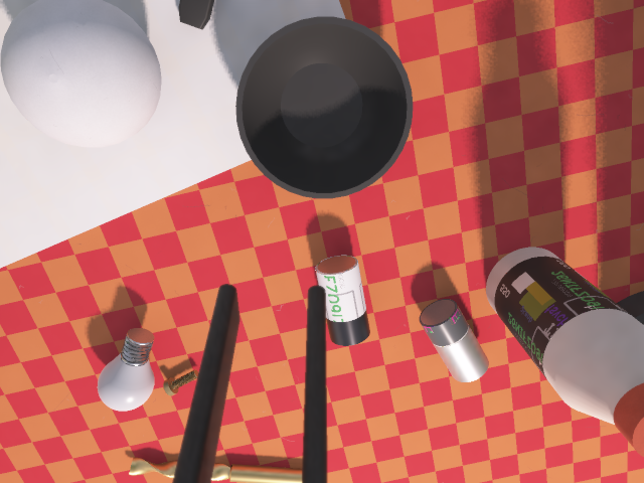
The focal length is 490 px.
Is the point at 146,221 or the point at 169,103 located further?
the point at 146,221

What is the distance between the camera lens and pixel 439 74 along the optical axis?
0.272 m

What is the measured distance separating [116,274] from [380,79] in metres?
0.195

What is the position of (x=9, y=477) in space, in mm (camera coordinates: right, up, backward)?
(-227, -171, -358)

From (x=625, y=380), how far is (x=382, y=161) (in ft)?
0.483

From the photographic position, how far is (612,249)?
31.7 centimetres

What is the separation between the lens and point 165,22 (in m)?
0.253

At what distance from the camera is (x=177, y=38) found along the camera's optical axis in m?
0.256

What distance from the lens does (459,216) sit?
303mm

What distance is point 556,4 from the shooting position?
10.30 inches

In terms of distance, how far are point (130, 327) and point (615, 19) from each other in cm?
33.6

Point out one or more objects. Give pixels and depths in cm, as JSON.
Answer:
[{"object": "bulb", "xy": [129, 373], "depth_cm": 29.9}, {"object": "ball", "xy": [81, 71], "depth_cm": 19.9}, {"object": "battery", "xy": [343, 300], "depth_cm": 29.0}, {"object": "bottle", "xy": [574, 337], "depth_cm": 23.2}, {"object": "bolt", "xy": [175, 384], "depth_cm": 32.7}, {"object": "bowl", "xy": [324, 108], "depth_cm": 26.9}]

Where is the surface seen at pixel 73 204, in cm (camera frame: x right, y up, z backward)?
(-14.3, 2.1, -28.5)

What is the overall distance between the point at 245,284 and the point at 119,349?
9.6 centimetres

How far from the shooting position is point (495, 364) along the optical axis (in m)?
0.345

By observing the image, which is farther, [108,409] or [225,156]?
[108,409]

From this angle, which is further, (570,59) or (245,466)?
(245,466)

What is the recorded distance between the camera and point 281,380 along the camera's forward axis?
34.0 centimetres
